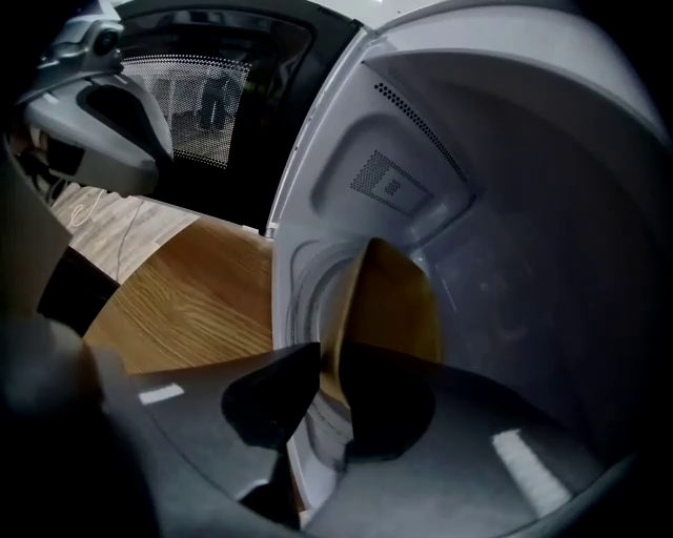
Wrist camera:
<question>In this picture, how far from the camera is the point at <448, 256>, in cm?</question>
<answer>I'd say 25.3 centimetres.</answer>
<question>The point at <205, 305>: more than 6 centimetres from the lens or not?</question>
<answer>Yes.</answer>
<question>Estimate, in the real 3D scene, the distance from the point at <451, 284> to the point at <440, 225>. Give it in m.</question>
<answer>Somewhere around 0.107 metres.</answer>
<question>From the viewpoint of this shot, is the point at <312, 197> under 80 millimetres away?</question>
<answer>No.</answer>
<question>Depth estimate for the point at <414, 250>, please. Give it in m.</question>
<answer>Somewhere near 0.296 metres.</answer>
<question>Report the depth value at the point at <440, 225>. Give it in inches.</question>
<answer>The depth is 9.8 inches.</answer>
